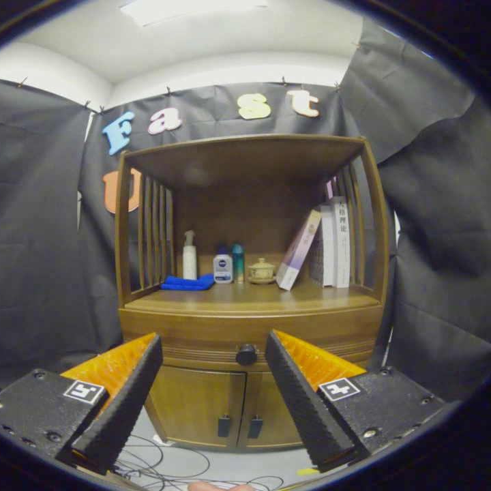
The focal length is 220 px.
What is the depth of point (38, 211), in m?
0.829
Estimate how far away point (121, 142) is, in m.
1.169
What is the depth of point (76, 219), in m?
1.059
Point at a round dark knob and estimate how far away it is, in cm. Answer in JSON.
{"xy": [245, 356], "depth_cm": 32.6}
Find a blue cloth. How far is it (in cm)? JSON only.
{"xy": [176, 284], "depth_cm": 59.0}
